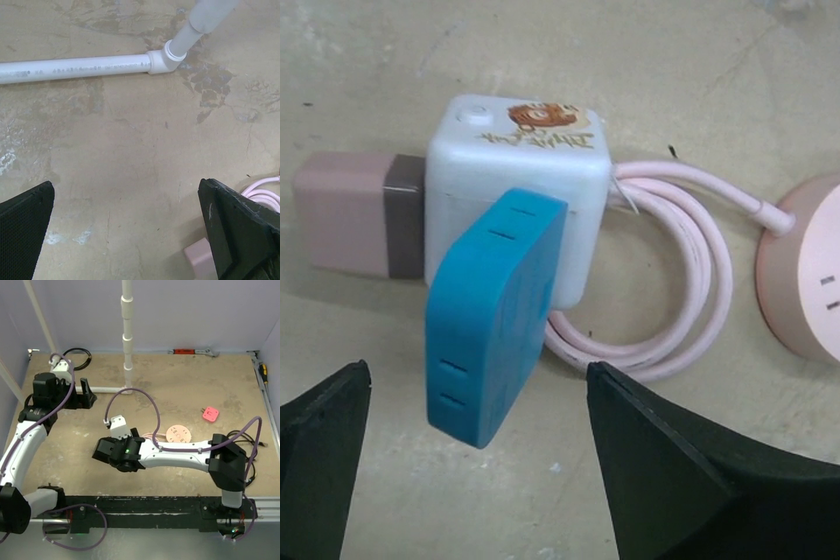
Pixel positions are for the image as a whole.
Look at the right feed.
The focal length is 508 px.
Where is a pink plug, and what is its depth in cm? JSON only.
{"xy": [343, 213], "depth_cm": 16.9}
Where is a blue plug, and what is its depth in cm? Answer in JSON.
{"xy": [490, 315], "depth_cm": 11.1}
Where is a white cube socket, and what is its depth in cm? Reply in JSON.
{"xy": [511, 162], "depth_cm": 14.6}
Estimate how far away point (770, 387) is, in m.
0.267
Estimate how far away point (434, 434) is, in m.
0.234
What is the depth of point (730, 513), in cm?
6.5
